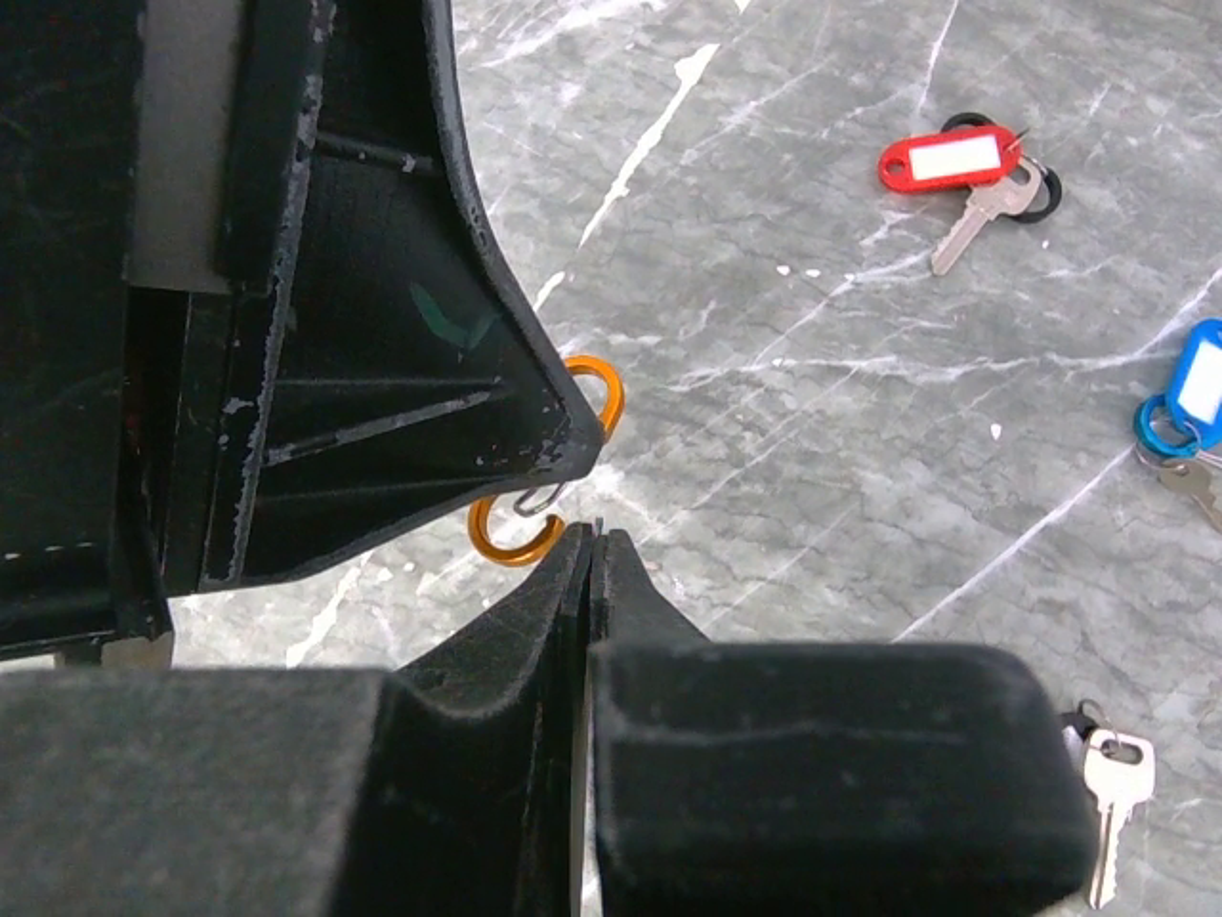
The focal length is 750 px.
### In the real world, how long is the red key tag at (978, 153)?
0.049 meters

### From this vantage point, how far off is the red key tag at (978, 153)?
0.269 meters

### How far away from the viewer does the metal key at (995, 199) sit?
0.270 meters

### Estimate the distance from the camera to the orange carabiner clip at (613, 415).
0.166 meters

